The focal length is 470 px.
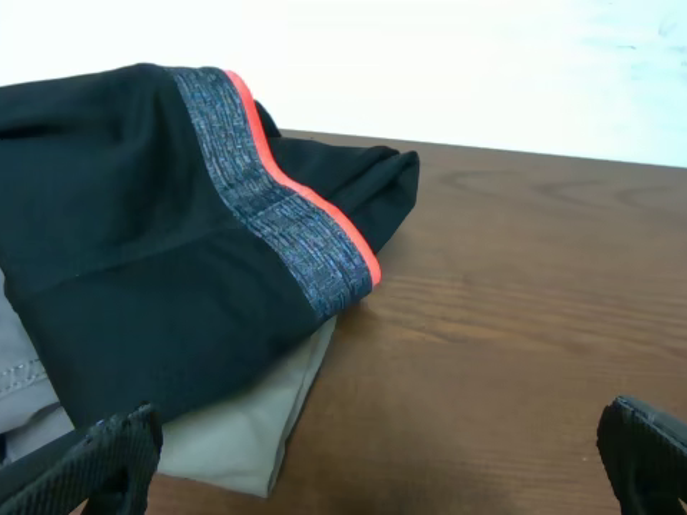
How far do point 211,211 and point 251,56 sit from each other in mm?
400

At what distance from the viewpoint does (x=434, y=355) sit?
0.314 m

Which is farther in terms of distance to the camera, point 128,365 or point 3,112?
point 3,112

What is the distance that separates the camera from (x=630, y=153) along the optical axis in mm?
574

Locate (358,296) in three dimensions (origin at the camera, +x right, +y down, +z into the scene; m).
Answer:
(0.008, 0.020, 0.243)

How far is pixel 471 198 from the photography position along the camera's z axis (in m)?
0.489

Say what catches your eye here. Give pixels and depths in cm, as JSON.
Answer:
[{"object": "waistband", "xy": [279, 215], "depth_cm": 23.8}, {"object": "leggings", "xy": [122, 258], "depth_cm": 20.4}]

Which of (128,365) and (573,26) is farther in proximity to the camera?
(573,26)

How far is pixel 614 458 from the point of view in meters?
0.087

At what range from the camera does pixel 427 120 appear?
1.920ft

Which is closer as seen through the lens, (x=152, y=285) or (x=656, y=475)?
(x=656, y=475)

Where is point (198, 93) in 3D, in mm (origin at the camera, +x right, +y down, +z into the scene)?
(-78, -89, 260)

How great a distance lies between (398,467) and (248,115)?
0.215m

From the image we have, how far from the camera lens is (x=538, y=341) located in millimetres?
326

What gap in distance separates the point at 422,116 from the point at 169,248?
0.445m

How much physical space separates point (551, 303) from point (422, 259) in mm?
111

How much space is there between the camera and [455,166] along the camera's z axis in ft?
1.783

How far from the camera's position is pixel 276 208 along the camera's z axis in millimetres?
241
